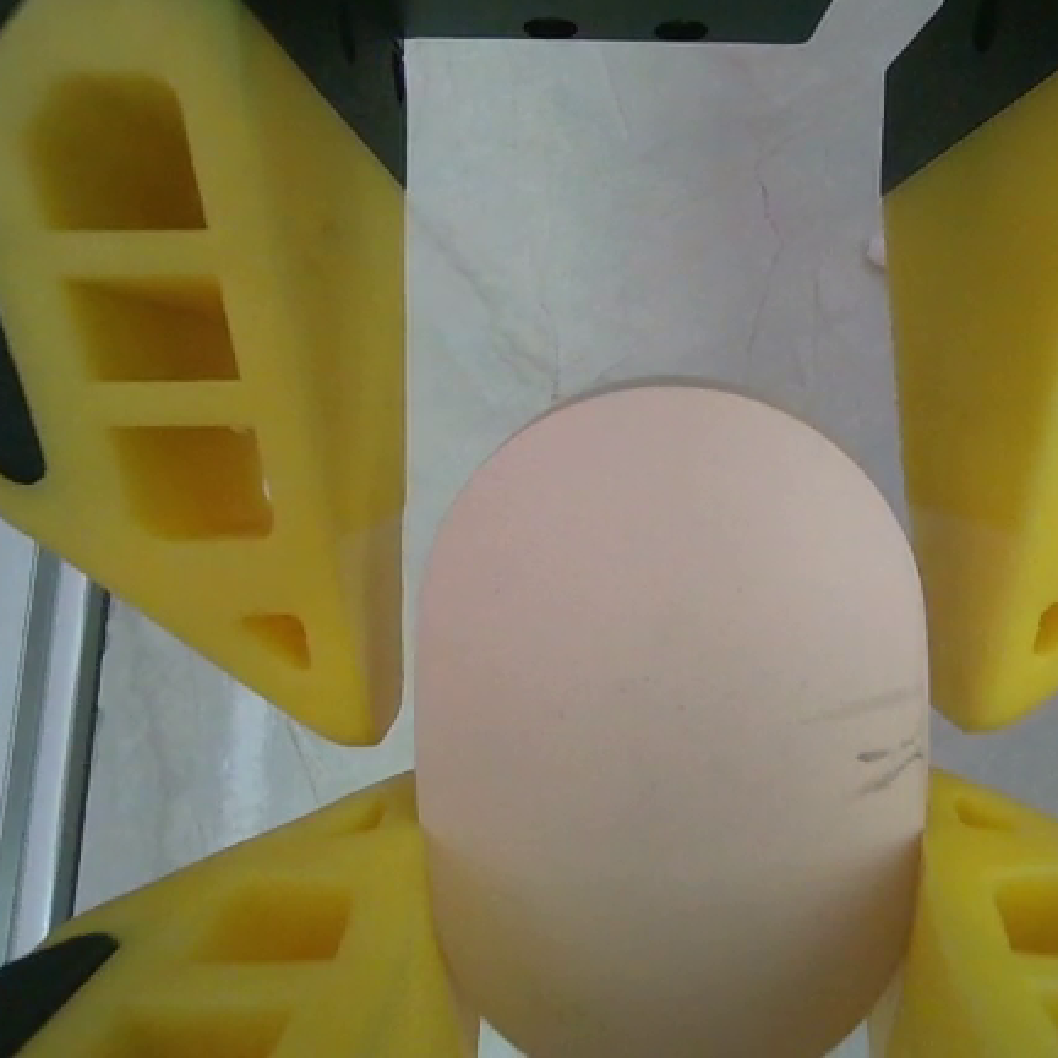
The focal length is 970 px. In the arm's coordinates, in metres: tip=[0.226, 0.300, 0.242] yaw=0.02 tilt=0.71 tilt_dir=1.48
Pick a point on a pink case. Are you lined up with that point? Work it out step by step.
Pink case: at (664, 863)
Where the gripper would land if it went straight down: (672, 836)
Gap right in the image ≈ -0.003 m
Gap up in the image ≈ 0.000 m
Image right, in the arm's axes = (cos(yaw), sin(yaw)) = (cos(0.02), sin(0.02)) = (1.000, 0.020)
Image up, in the arm's axes = (-sin(yaw), cos(yaw)) = (-0.020, 1.000)
Move = gap right × image right + gap up × image up = -0.003 × (1.000, 0.020) + 0.000 × (-0.020, 1.000) = (-0.003, 0.000) m
Target = tip + move = (0.226, 0.300) + (-0.003, 0.000) = (0.223, 0.300) m
Length of the move = √((-0.003)² + 0.000²) = 0.003 m
Lined up (within 0.02 m)? 0.003 < 0.02, so yes
